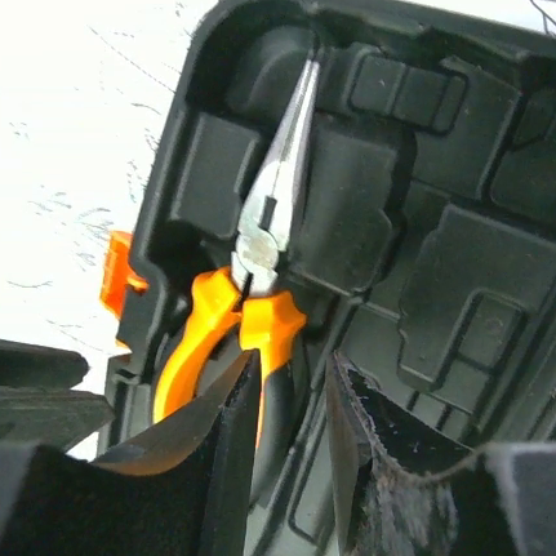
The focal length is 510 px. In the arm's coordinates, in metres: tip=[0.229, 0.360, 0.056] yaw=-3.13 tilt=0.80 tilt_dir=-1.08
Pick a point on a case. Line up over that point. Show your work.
Case: at (486, 235)
Going straight down, the gripper lands at: (341, 331)
Gap right in the image ≈ 0.050 m
Gap up in the image ≈ 0.037 m
Image right, in the arm's axes = (cos(yaw), sin(yaw)) = (cos(-3.13), sin(-3.13)) = (-1.000, -0.012)
Image up, in the arm's axes = (-sin(yaw), cos(yaw)) = (0.012, -1.000)
Move = gap right × image right + gap up × image up = 0.050 × (-1.000, -0.012) + 0.037 × (0.012, -1.000) = (-0.050, -0.038) m
Goal = tip + move = (0.229, 0.360) + (-0.050, -0.038) = (0.179, 0.322) m
Distance to move = √((-0.050)² + (-0.038)²) = 0.063 m
Already lined up (within 0.02 m)? 0.063 ≥ 0.02, so no
